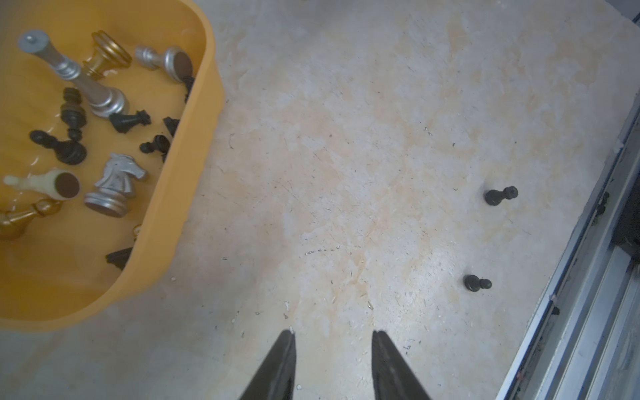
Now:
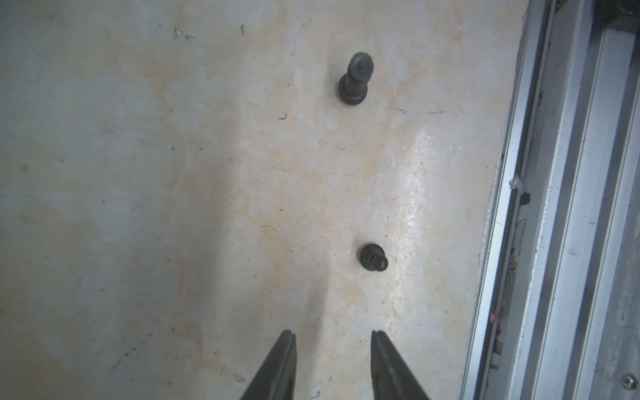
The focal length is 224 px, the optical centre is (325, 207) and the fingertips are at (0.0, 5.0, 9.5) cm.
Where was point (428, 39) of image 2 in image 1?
[533, 198]
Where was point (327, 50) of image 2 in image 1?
[486, 175]
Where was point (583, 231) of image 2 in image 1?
[589, 345]
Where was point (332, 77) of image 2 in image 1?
[484, 187]
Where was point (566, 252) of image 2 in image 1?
[575, 355]
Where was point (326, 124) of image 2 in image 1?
[473, 205]
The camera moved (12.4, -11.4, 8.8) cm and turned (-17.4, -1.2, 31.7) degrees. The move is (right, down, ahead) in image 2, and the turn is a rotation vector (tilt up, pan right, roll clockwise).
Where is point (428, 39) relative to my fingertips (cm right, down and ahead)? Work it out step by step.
In image 1: (533, 198)
Lens distortion: small
Corrected for the turn = (533, 198) rotated by (17.4, 1.2, -31.7) degrees = (512, -4)
Disparity in x = 512 - 428 = 84 px
Pixels from centre = 512 - 325 = 187 px
Depth = (focal length * move right - pixels from centre * move ahead) / disparity = (224 * 12.4 - 187 * 8.8) / 84 = (2777.6 - 1645.6) / 84 = 1132 / 84 = 13.5 cm
Right of the camera: about 6.2 cm
Down from the camera: about -9.5 cm
Offset = (right, down, depth) - fingertips = (6.2, -9.5, 13.5) - (0.0, 5.0, 9.5) = (6.2, -14.5, 4.0) cm
Between the fingers? no
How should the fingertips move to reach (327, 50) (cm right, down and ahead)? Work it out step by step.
In image 1: (486, 175)
Lens distortion: small
Corrected for the turn = (486, 175) rotated by (17.4, 1.2, -31.7) degrees = (452, 1)
Disparity in x = 452 - 327 = 125 px
Pixels from centre = 452 - 325 = 127 px
Depth = (focal length * move right - pixels from centre * move ahead) / disparity = (224 * 12.4 - 127 * 8.8) / 125 = (2777.6 - 1117.6) / 125 = 1660 / 125 = 13.3 cm
Right of the camera: about 0.2 cm
Down from the camera: about -8.7 cm
Offset = (right, down, depth) - fingertips = (0.2, -8.7, 13.3) - (0.0, 5.0, 9.5) = (0.2, -13.7, 3.8) cm
Between the fingers? no
